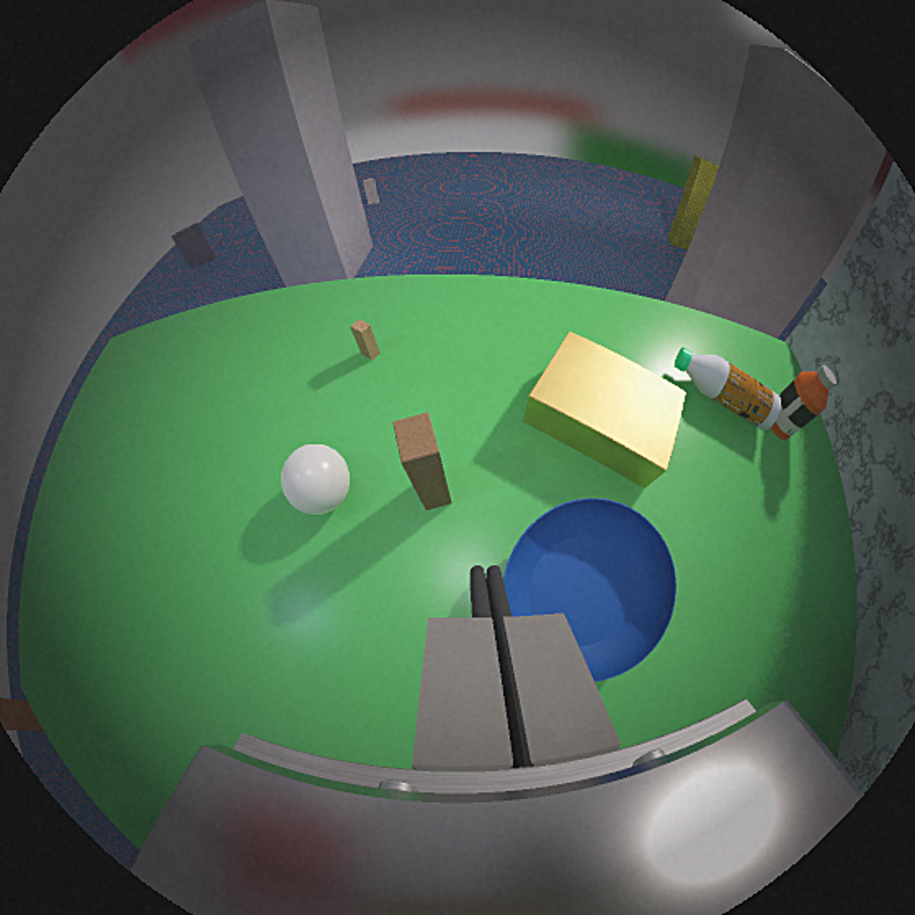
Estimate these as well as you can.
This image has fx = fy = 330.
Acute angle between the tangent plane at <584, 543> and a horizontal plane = 3°
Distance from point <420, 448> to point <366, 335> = 22 cm
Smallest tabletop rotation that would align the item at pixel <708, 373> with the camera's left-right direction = 29°
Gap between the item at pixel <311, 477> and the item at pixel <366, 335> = 14 cm
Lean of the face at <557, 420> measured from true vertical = 1°
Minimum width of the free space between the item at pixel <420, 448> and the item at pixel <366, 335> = 17 cm
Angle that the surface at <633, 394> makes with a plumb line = 90°
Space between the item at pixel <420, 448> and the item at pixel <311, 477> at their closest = 6 cm
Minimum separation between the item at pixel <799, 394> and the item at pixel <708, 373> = 2 cm
